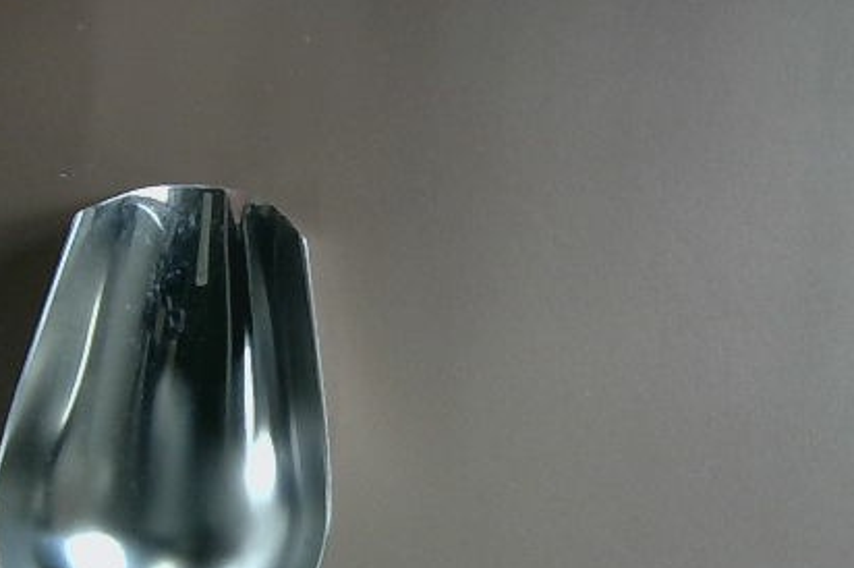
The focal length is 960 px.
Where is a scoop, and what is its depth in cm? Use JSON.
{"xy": [158, 508], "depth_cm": 29.1}
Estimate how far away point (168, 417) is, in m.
0.292
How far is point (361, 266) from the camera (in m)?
0.319
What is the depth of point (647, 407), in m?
0.329
